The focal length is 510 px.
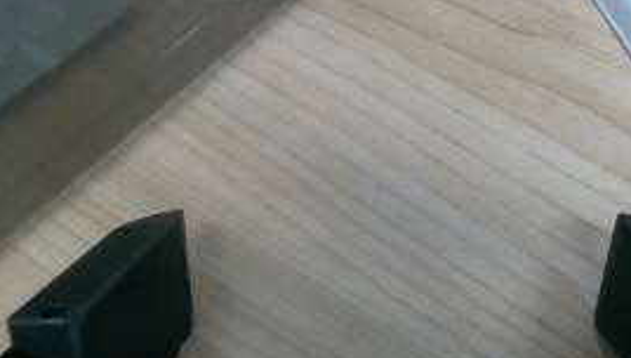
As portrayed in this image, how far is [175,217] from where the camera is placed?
0.086m

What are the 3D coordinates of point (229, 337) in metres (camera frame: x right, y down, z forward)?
(-0.016, 0.031, 0.098)

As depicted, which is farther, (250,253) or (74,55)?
(74,55)

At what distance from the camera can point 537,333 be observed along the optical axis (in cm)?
9.4

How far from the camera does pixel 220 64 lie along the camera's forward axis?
13.5cm

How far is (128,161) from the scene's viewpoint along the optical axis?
0.396ft

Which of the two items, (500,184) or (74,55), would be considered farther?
(74,55)

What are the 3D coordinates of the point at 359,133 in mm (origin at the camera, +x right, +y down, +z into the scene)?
(10, -11, 122)

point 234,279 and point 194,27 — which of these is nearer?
point 234,279

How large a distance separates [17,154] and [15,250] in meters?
0.025

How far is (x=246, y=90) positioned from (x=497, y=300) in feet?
0.254

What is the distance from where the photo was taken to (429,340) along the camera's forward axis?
9.5cm

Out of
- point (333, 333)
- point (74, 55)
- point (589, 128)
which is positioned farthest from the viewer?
point (74, 55)

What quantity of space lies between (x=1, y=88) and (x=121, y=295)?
9.3cm

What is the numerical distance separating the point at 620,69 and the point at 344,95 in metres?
0.071

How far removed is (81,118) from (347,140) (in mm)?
64

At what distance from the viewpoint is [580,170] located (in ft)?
0.371

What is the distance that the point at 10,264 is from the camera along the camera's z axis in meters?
0.108

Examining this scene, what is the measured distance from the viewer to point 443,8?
143 mm

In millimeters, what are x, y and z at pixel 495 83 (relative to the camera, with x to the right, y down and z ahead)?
(45, -24, 128)

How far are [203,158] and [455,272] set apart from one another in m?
0.062

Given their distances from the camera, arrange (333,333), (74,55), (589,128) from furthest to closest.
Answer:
(74,55)
(589,128)
(333,333)

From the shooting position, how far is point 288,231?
10.9 centimetres
